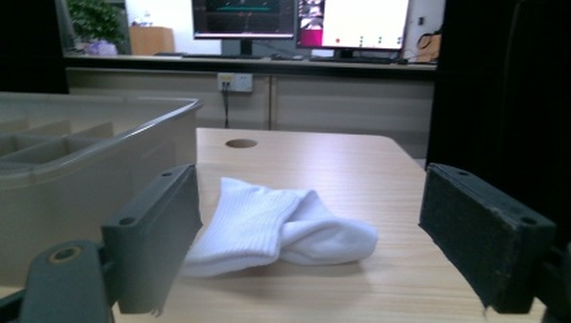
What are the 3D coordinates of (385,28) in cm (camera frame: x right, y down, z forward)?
(53.8, -70.7, 155.6)

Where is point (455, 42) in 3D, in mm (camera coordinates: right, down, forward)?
(608, -423, 1035)

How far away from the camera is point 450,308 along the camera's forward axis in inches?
6.60

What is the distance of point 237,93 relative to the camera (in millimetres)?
1438

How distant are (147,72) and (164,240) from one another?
60.13 inches

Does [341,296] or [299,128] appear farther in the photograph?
[299,128]

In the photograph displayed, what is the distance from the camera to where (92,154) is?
16.6 cm

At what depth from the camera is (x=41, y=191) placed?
0.14 meters

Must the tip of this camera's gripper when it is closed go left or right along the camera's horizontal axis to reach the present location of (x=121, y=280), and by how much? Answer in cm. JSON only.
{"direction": "left", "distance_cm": 4.5}

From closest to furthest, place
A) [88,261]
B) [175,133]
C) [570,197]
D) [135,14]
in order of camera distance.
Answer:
[88,261] < [175,133] < [570,197] < [135,14]

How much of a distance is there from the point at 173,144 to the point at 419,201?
0.823 ft

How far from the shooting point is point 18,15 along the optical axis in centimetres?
110.5

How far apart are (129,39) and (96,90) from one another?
3.129ft

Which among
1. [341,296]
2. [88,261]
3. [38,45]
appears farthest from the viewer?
[38,45]

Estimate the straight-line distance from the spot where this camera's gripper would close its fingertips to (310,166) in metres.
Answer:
0.27

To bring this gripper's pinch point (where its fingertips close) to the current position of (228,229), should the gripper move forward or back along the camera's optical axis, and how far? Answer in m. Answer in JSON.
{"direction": "forward", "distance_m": 0.092}

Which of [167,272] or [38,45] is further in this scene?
[38,45]

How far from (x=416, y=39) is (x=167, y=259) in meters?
2.21

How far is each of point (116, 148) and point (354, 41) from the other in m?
1.63

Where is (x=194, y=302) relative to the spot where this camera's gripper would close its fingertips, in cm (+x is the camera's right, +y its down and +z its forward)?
(-6.0, 7.4, 5.4)

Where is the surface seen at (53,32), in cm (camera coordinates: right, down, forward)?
(-93.1, -51.5, 116.7)

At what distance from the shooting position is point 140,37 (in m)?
2.14

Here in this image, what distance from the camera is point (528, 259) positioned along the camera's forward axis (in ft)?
0.20

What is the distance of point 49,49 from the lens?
117.6 centimetres

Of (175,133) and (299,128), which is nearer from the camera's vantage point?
(175,133)

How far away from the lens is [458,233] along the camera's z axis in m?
0.08

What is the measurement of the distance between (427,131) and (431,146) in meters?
0.22
